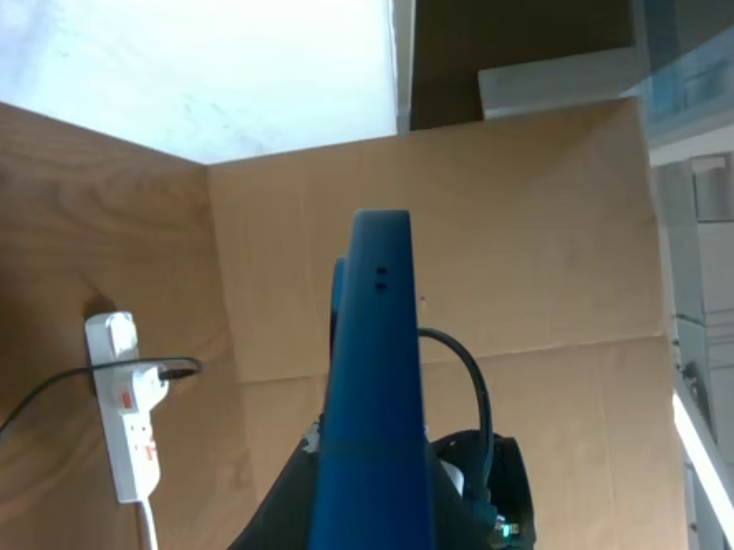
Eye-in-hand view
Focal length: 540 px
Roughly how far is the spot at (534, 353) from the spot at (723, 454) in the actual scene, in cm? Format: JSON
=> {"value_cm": 289.1}
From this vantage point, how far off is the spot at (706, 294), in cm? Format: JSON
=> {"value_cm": 302.9}
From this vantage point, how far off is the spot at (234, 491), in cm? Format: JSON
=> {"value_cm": 92.1}
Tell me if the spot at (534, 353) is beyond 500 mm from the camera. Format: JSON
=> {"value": true}
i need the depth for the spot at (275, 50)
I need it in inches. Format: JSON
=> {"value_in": 17.6}
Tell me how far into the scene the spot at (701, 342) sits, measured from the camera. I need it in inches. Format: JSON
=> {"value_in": 122.6}
